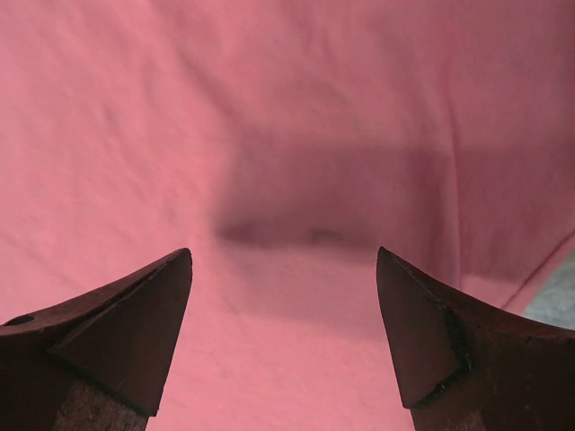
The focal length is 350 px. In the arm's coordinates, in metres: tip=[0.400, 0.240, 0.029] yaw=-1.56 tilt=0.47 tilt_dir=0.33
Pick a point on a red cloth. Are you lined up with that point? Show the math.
Red cloth: at (278, 138)
Going straight down, the gripper lands at: (287, 242)
Gap right in the picture ~ -0.002 m
Gap up in the picture ~ 0.048 m
Picture right, in the arm's axes = (cos(yaw), sin(yaw)) = (cos(-1.56), sin(-1.56)) = (0.011, -1.000)
Picture up, in the arm's axes = (-sin(yaw), cos(yaw)) = (1.000, 0.011)
Move = gap right * picture right + gap up * picture up = -0.002 * (0.011, -1.000) + 0.048 * (1.000, 0.011) = (0.048, 0.003) m
Goal = tip + move = (0.400, 0.240) + (0.048, 0.003) = (0.448, 0.243) m
Distance to move = sqrt(0.048**2 + 0.003**2) = 0.048 m
Lined up (within 0.02 m)? 0.048 >= 0.02, so no
